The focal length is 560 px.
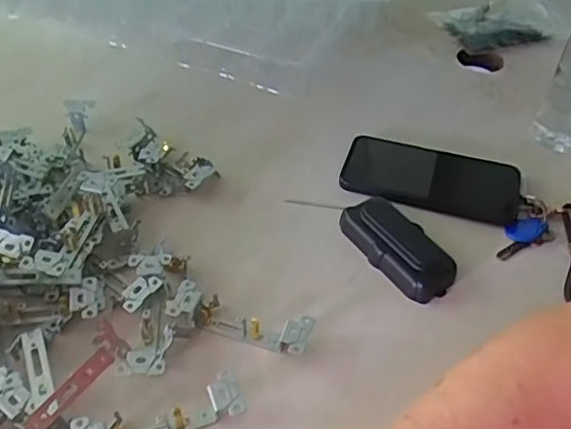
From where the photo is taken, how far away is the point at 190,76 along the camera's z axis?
1.852ft

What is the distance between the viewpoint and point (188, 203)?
0.518m

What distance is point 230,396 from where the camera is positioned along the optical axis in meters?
0.367

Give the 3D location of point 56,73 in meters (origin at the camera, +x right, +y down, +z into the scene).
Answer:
(-0.250, -0.154, 0.614)

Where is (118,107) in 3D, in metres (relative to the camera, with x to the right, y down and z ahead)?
(-0.184, -0.118, 0.620)

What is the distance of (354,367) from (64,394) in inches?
7.84

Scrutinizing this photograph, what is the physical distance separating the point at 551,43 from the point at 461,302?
20.53 inches

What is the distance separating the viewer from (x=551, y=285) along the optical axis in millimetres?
477

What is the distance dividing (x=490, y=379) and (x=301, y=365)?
13.6 cm

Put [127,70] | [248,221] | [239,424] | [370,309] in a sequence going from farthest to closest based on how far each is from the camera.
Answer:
[127,70] → [248,221] → [370,309] → [239,424]

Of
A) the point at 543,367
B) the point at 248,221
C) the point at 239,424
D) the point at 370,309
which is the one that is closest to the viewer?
the point at 543,367

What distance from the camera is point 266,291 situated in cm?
47.0

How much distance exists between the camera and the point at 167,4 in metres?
0.529

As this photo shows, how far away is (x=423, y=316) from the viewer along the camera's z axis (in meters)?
0.447

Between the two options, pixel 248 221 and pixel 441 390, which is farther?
pixel 248 221

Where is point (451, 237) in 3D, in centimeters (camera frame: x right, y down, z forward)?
(14.5, 2.0, 49.2)

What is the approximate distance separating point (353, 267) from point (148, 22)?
313 millimetres

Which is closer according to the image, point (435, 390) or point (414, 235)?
point (435, 390)

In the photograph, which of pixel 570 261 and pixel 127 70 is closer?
pixel 570 261

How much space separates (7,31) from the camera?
1.970ft

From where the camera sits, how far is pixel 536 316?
1.179 feet

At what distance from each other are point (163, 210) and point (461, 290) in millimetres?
268

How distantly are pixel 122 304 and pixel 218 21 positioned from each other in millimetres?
300
